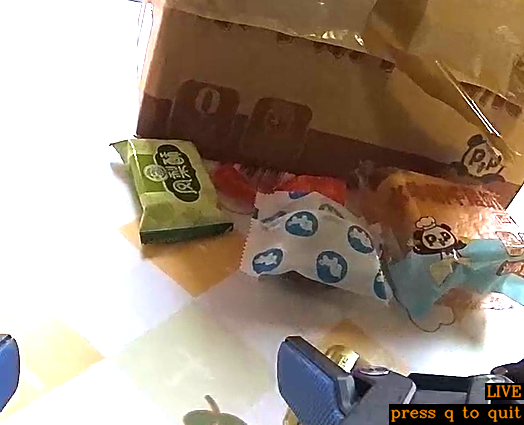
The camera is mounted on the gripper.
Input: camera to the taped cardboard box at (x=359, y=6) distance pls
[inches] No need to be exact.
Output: 10
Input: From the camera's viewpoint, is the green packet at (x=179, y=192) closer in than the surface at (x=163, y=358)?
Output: nope
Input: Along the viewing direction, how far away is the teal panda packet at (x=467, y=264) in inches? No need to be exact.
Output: 11
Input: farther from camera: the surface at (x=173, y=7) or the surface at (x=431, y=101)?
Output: surface at (x=431, y=101)
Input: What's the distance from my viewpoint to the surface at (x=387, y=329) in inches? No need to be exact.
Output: 11
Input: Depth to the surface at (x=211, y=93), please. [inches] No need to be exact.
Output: 12
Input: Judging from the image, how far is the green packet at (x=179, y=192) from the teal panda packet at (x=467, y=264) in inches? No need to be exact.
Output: 6
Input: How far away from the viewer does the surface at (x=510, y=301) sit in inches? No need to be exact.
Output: 12
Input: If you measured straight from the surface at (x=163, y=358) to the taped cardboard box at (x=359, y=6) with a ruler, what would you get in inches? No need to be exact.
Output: 8
